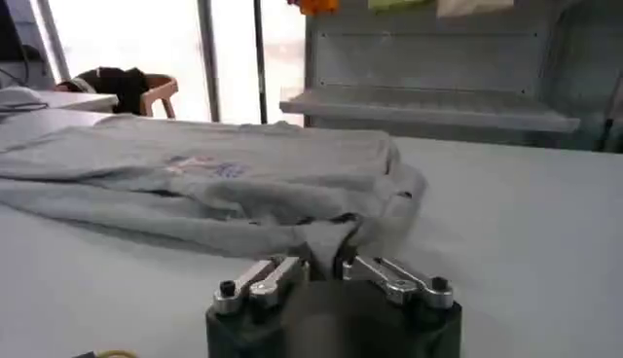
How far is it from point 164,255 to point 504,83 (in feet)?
4.402

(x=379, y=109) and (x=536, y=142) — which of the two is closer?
(x=379, y=109)

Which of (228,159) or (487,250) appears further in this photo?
(228,159)

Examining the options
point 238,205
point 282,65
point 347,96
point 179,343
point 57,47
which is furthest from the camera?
point 57,47

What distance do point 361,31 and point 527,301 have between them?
129.4 centimetres

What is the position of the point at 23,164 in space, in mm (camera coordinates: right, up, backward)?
(-364, 25, -399)

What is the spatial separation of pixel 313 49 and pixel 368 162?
44.34 inches

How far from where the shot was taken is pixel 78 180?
1.162 ft

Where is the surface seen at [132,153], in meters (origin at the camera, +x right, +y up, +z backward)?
(-0.249, 0.043, -0.437)

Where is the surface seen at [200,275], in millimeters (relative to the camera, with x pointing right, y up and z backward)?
(-76, -60, -212)

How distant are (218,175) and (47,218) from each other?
158 mm

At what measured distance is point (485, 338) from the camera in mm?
168

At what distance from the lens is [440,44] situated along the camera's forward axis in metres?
1.219

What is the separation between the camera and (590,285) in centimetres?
20.3

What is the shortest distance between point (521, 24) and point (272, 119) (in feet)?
3.901

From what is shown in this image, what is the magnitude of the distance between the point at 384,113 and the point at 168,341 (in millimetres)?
949

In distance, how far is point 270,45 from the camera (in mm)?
1638

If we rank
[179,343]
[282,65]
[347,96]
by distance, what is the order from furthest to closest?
[282,65]
[347,96]
[179,343]

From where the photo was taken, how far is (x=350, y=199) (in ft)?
0.948

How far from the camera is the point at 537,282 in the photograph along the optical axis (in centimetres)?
20.6

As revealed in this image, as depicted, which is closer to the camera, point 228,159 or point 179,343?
point 179,343

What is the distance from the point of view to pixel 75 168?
36.6 centimetres

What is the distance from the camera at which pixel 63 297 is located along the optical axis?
19.5cm
